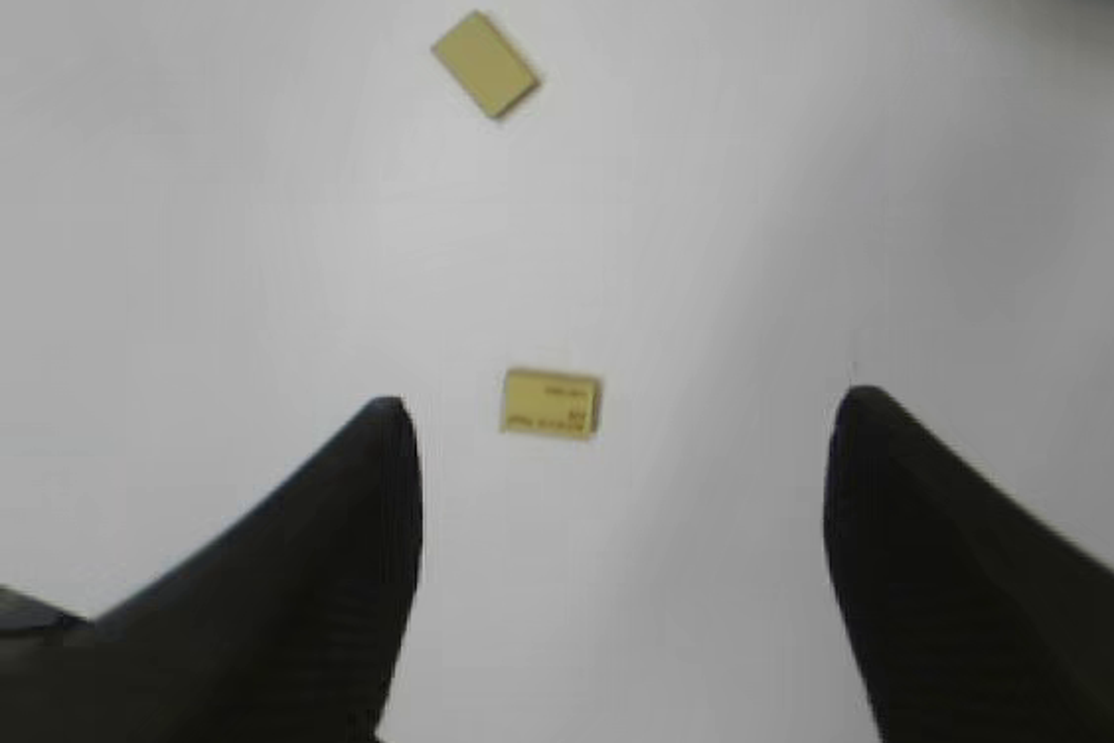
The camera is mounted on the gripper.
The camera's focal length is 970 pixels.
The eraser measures 0.9 inches across.
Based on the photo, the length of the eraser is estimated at 1.3 inches.
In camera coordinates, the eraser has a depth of 13.3 inches.
